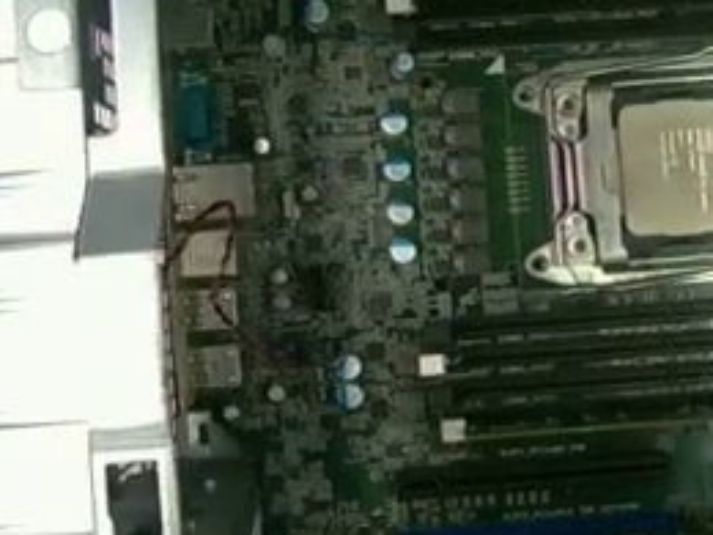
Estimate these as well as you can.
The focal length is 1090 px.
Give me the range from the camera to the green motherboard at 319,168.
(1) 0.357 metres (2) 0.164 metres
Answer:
(1)
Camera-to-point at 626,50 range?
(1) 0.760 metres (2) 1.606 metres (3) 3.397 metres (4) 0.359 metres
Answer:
(4)
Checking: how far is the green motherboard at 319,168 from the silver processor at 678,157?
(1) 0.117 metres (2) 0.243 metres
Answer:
(1)
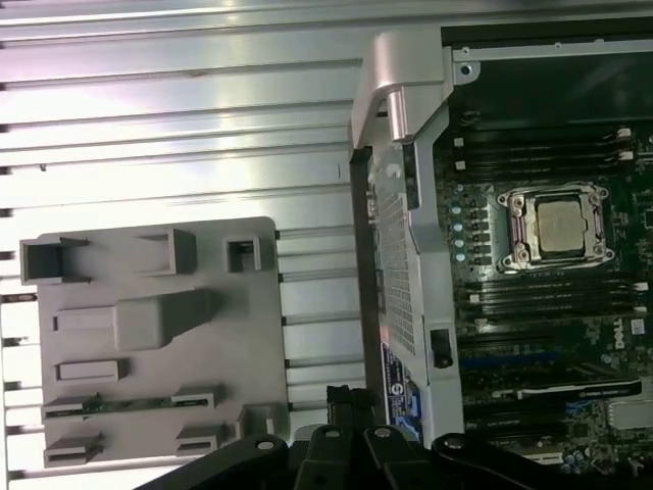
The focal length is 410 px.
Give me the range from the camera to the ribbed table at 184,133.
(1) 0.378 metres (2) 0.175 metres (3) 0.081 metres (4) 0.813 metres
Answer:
(1)
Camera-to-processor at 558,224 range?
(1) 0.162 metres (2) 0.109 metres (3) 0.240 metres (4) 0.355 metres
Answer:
(4)
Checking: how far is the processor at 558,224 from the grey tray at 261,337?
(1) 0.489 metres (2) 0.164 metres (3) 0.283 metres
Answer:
(3)
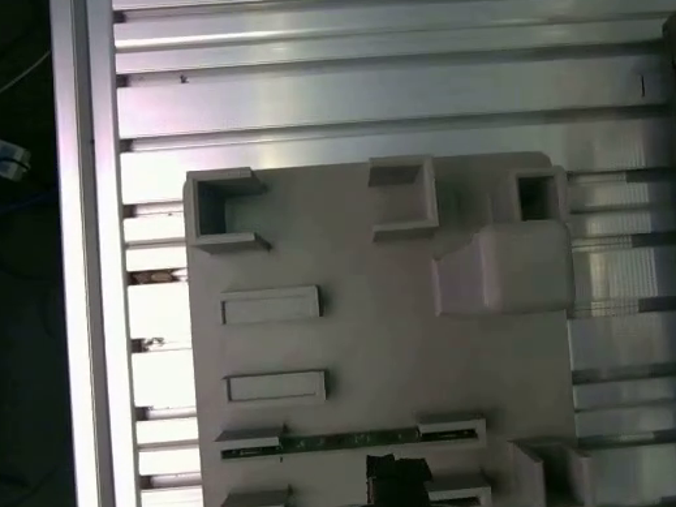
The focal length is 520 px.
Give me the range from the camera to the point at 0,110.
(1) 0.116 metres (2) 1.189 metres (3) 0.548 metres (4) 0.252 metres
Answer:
(2)
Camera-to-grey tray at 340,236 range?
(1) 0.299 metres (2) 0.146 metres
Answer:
(1)
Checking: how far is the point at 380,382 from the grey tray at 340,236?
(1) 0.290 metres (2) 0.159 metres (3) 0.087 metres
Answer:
(3)
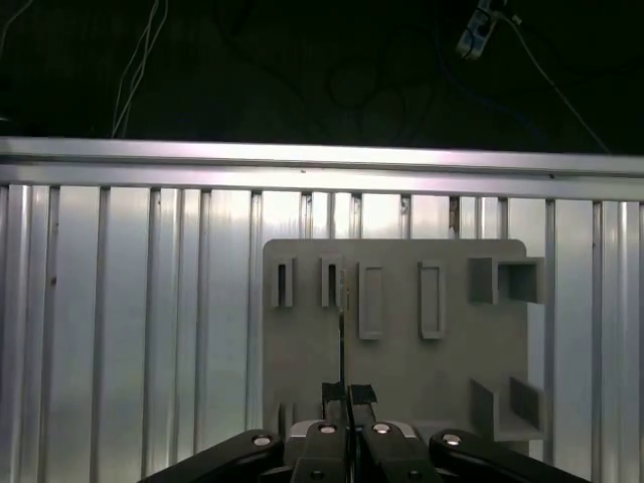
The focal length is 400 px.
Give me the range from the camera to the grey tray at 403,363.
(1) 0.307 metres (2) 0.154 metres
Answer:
(1)
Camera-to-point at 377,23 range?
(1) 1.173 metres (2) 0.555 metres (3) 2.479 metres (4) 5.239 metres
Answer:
(1)
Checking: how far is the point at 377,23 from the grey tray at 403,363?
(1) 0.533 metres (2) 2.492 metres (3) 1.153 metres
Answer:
(3)
